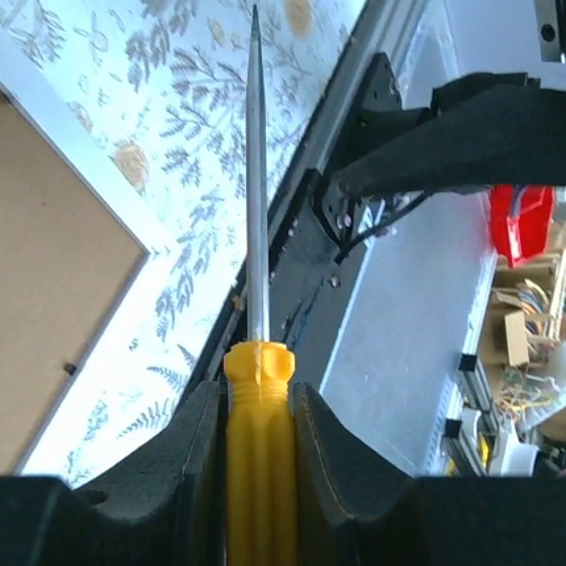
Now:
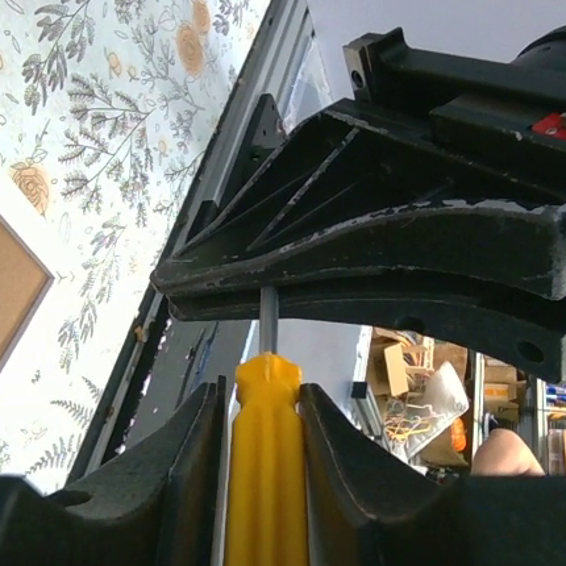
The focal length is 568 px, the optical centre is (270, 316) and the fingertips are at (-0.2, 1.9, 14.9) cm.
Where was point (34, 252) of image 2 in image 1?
[132, 229]
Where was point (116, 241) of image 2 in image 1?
[214, 213]
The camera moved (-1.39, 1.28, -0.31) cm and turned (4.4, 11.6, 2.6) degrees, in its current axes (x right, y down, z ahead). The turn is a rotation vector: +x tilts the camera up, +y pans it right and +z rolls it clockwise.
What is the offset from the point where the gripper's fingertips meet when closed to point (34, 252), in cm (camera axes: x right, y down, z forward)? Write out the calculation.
In image 1: (132, 229)
Lens distortion: small
Corrected for the turn = (132, 229) rotated by (-4.4, -11.6, -2.6) degrees = (1, 278)
Disparity in x = 1 - 34 = -33 px
Pixels from centre = 1 - 270 = -269 px
Depth = (focal length · move right - pixels from centre · move ahead) / disparity = (568 · (-1.39) - (-269) · (-0.31)) / (-33) = (-789.52 - 83.39) / (-33) = -872.91 / (-33) = 26.5 cm
Right of the camera = (x - centre x) · depth / focal length = (34 - 270) · 26.5 / 568 = -11.0 cm
Down from the camera = (y - centre y) · depth / focal length = (252 - 316) · 26.5 / 568 = -3.0 cm
From the fingertips = (right, down, depth) - fingertips = (-11.0, -3.0, 26.5) - (-0.2, 1.9, 14.9) = (-10.8, -4.9, 11.6) cm
If I closed now, would that point be between the fingertips? no
